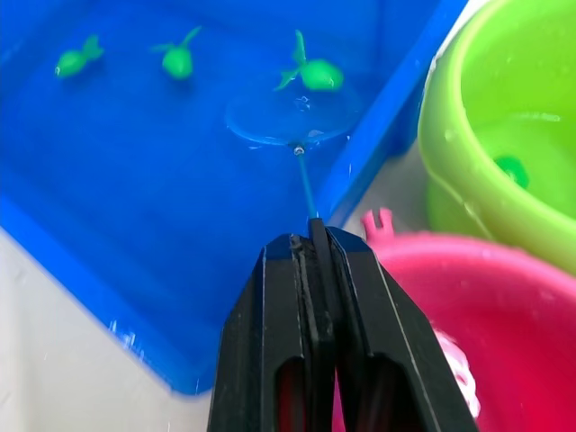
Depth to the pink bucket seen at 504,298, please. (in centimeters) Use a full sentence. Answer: The pink bucket seen at 504,298 is at a depth of 11.6 cm.
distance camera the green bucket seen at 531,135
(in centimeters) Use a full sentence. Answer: Seen from the camera, the green bucket seen at 531,135 lies at a depth of 19.7 cm.
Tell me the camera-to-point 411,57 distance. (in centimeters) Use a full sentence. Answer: The estimated depth of point 411,57 from the camera is 14.2 cm.
